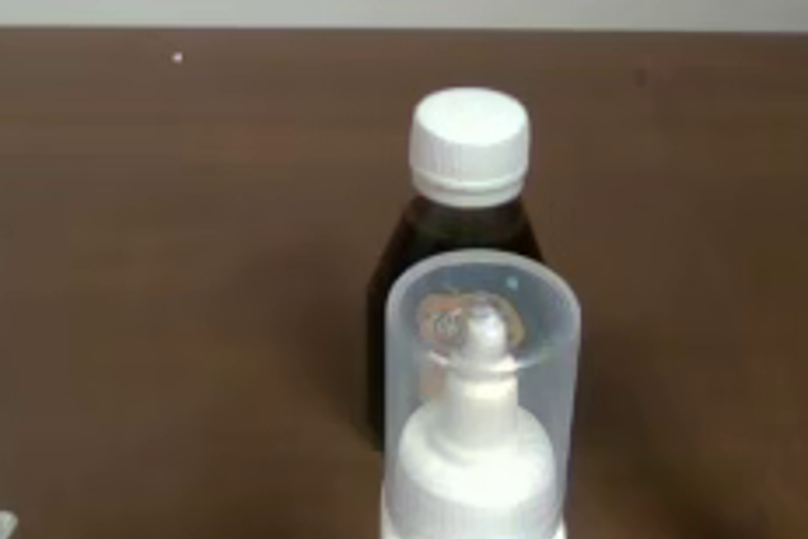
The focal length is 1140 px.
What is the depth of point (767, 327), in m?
0.391
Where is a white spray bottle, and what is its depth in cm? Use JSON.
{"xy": [477, 453], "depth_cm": 17.5}
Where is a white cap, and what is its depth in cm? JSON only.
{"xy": [470, 124], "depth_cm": 29.0}
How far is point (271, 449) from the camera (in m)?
0.347
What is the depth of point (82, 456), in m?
0.347
